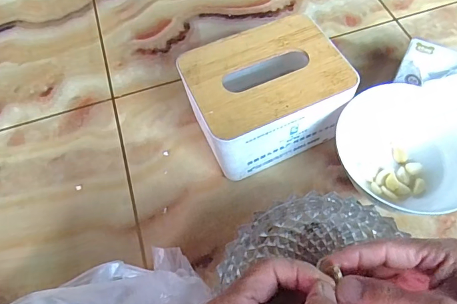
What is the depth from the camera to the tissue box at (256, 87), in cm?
41.8
